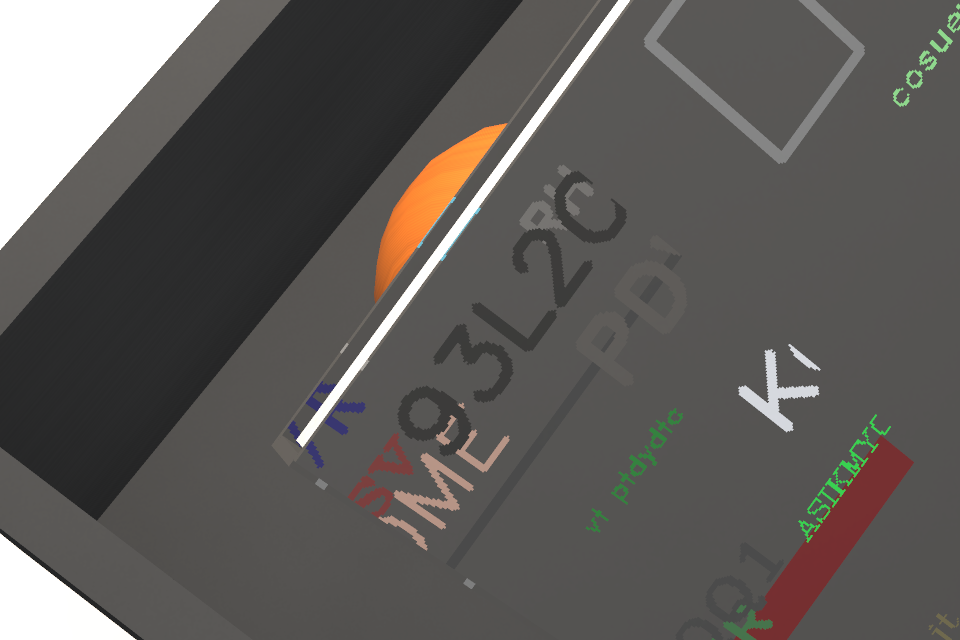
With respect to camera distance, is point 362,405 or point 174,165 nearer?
point 362,405

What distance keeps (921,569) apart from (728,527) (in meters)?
0.033

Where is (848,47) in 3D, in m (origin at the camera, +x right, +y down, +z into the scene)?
(0.049, -0.037, 0.241)

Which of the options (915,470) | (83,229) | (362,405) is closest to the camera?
(362,405)

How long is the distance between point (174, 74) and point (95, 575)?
3.78 inches

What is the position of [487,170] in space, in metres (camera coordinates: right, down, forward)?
(0.001, -0.020, 0.238)

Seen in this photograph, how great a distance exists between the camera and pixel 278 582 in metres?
0.427

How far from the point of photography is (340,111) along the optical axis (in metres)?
0.406

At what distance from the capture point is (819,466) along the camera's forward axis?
0.253 meters

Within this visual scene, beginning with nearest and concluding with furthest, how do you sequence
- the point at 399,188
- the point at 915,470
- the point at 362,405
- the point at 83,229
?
the point at 362,405
the point at 915,470
the point at 83,229
the point at 399,188

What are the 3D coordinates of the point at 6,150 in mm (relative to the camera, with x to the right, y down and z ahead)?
(-123, -44, 466)

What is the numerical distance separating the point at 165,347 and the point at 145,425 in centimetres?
2.8

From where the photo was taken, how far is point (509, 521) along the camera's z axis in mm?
238

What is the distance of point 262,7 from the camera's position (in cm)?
34.4

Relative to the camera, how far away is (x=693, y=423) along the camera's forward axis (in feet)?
0.802

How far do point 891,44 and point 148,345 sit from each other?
200 mm

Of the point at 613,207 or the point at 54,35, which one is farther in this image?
the point at 54,35

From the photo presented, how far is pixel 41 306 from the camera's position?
1.086 ft

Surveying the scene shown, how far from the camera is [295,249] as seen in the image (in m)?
0.438

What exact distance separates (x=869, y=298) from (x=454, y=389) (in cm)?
6.1

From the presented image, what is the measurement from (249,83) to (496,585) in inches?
5.79

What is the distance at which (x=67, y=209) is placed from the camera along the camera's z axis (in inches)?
13.04

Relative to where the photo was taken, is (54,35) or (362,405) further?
(54,35)
